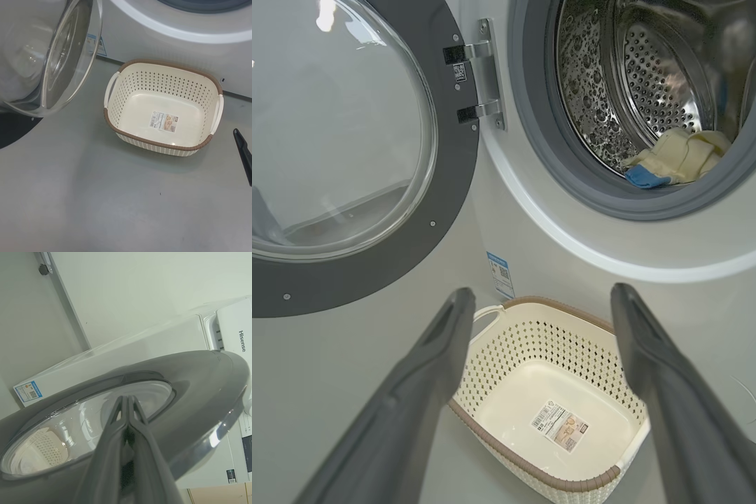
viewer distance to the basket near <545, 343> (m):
0.62
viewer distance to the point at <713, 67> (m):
0.59
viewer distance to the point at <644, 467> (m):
0.46
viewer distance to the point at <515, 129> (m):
0.50
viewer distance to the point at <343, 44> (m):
0.39
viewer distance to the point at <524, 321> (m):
0.60
